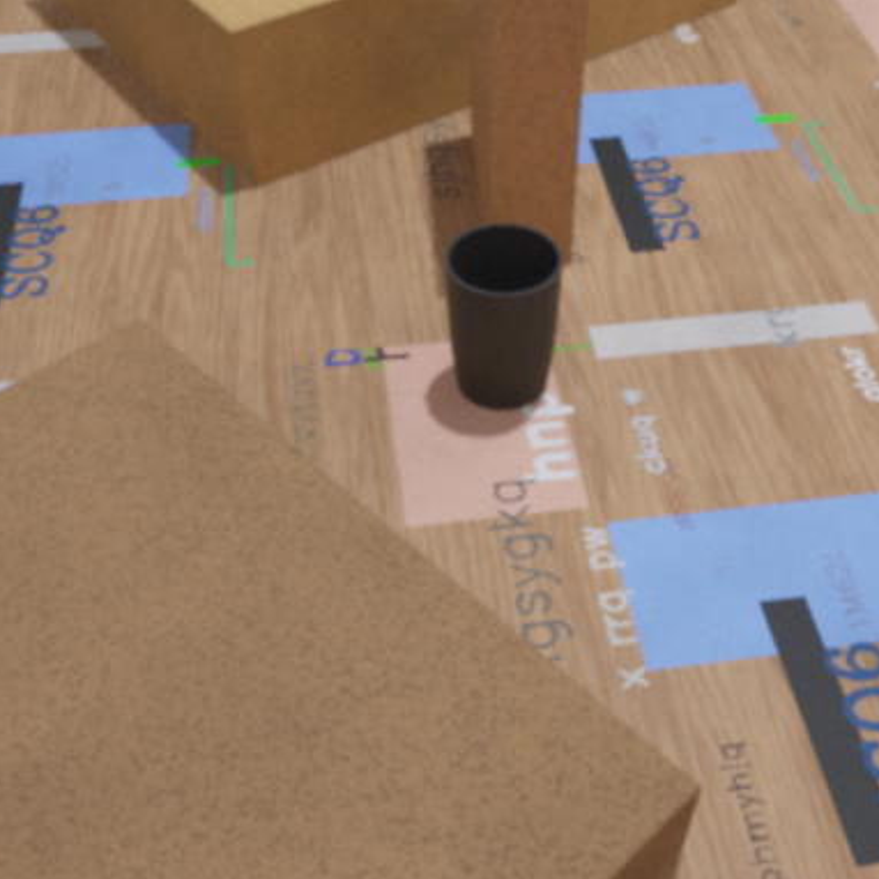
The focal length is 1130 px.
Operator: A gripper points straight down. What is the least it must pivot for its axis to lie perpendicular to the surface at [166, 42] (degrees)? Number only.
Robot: 90
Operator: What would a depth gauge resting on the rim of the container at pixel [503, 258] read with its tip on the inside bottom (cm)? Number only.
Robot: 4.6
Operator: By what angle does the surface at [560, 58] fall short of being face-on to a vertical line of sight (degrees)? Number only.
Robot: 90
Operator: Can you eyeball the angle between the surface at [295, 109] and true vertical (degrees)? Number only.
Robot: 0
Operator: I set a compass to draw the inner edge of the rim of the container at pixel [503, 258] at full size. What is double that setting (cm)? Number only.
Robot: 3.3
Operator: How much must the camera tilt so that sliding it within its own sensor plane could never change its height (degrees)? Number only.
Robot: 44
